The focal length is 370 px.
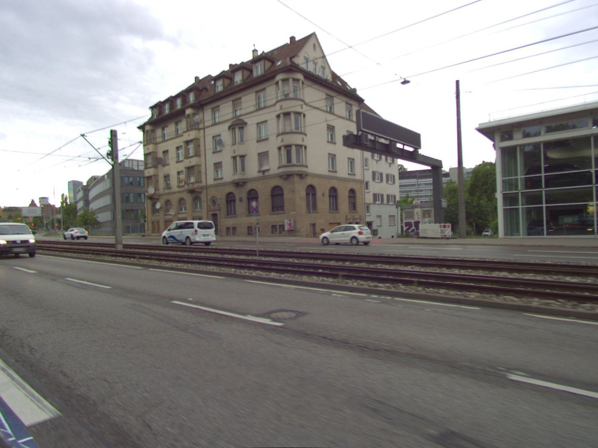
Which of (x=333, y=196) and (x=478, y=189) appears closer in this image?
(x=333, y=196)

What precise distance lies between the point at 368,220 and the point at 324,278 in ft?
126

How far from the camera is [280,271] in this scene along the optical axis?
11591 mm

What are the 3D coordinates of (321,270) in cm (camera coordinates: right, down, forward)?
(70, 143, 1180)

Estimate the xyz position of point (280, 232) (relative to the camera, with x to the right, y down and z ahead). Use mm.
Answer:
(-1898, 821, 38098)

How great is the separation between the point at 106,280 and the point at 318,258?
7688mm

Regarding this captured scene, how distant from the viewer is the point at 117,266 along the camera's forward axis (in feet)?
50.6

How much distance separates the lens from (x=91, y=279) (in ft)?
37.9

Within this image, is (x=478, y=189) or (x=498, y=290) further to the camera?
(x=478, y=189)

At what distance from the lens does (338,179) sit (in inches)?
1675

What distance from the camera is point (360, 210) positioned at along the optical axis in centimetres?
4645

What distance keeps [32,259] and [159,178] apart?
107 ft

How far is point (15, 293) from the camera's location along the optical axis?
347 inches

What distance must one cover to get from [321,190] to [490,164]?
96.2ft

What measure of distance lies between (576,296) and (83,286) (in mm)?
11230

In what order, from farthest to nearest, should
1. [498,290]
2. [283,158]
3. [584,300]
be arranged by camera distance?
[283,158], [498,290], [584,300]

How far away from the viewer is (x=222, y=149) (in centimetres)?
4302

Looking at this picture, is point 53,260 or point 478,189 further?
point 478,189

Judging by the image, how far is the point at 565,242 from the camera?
2138 cm

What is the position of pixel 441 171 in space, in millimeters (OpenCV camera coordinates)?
(10682, -3802, 28227)

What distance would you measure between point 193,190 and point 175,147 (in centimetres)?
770

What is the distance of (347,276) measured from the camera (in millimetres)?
9628

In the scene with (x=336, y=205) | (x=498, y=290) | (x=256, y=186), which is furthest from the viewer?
(x=336, y=205)
